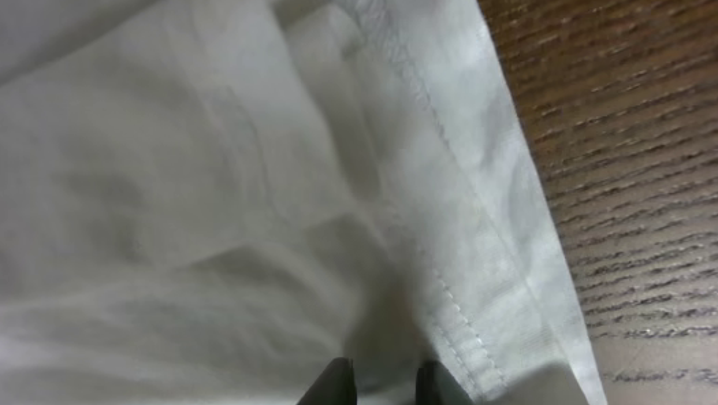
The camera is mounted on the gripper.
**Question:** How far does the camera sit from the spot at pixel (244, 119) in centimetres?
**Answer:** approximately 9 cm

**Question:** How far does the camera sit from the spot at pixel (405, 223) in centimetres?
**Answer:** approximately 9 cm

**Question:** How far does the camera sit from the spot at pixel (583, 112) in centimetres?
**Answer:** approximately 8 cm

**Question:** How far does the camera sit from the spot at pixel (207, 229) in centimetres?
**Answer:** approximately 9 cm

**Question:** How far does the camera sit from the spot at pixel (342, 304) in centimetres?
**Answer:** approximately 9 cm

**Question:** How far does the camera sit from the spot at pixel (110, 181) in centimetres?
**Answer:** approximately 10 cm

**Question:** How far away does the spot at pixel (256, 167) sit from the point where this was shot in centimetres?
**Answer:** approximately 9 cm

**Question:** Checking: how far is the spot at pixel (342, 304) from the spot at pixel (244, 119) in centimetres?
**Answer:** approximately 4 cm

